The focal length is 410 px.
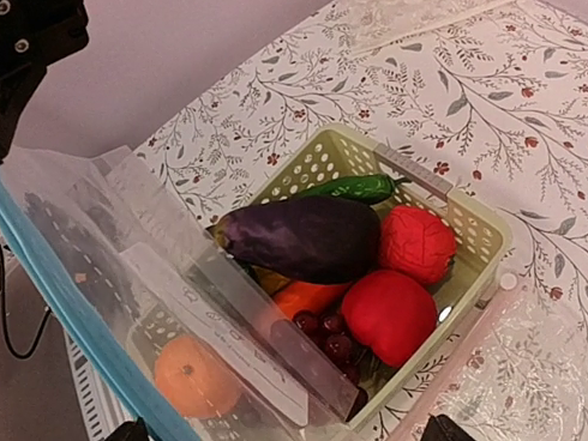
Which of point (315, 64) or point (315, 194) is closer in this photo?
point (315, 194)

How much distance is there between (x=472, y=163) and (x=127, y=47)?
0.54 meters

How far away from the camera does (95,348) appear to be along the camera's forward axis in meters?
0.09

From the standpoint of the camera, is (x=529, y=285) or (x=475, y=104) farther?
(x=475, y=104)

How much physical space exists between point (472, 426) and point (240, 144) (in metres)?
0.44

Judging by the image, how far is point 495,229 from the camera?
0.27 m

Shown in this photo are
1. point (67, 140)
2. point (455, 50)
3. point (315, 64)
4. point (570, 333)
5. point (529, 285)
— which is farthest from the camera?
point (67, 140)

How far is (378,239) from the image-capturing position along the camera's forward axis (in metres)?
0.33

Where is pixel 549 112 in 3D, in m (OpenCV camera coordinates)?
(0.285, -0.123, 0.387)

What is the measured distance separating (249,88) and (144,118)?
8.20 inches

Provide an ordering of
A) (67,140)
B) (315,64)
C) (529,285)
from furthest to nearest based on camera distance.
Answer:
(67,140), (315,64), (529,285)

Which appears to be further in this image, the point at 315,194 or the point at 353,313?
the point at 315,194

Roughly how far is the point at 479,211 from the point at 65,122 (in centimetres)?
63.4

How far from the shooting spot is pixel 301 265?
319mm

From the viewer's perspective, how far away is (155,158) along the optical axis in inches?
24.29

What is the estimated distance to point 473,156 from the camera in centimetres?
40.1

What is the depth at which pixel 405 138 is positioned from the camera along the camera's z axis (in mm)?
446

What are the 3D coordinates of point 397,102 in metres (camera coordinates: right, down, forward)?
(0.127, -0.144, 0.476)

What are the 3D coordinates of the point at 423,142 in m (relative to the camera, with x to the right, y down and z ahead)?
(0.143, -0.088, 0.435)

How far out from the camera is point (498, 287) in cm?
32.8

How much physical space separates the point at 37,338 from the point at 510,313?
620mm

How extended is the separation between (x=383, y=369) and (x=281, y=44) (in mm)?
530

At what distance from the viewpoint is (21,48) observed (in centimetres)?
13.3
